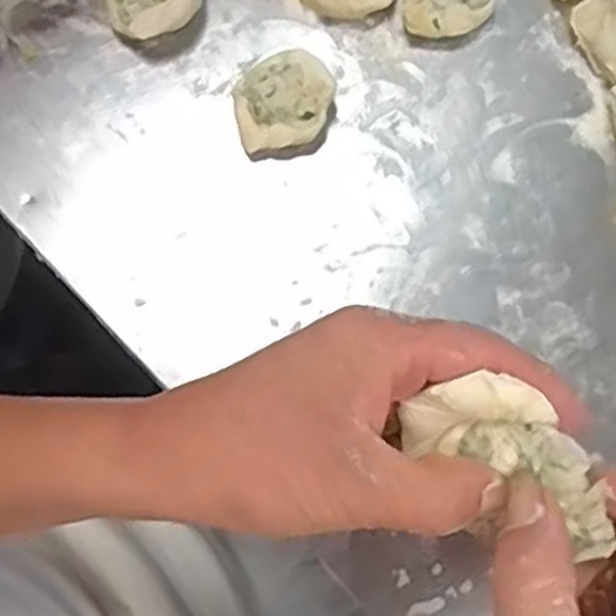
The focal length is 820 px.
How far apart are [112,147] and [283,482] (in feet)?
0.855

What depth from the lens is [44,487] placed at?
0.285 meters

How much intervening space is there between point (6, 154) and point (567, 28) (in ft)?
1.055

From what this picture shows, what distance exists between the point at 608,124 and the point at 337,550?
0.882 feet

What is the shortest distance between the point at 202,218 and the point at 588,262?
211 millimetres

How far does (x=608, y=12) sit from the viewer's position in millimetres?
436

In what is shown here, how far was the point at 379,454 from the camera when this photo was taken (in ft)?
0.890

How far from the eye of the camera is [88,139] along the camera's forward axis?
0.457 meters

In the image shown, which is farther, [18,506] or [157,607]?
[157,607]

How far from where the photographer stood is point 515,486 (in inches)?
11.05

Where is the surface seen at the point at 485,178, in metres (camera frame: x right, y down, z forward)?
(0.098, -0.071, 0.448)

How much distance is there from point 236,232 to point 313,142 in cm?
6.8

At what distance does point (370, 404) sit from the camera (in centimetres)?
27.5

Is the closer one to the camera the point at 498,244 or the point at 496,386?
the point at 496,386

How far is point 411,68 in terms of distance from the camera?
1.503ft

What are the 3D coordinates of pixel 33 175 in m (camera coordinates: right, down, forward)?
(-0.151, -0.073, 0.451)

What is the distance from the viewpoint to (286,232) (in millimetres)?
444

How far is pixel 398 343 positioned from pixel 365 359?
12 mm

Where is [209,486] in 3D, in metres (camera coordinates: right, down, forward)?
(-0.031, 0.055, 0.266)

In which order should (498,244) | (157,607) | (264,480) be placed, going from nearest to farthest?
1. (264,480)
2. (498,244)
3. (157,607)

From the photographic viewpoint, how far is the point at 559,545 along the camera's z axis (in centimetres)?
26.1

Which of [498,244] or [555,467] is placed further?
[498,244]

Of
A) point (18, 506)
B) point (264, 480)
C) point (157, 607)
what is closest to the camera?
point (264, 480)
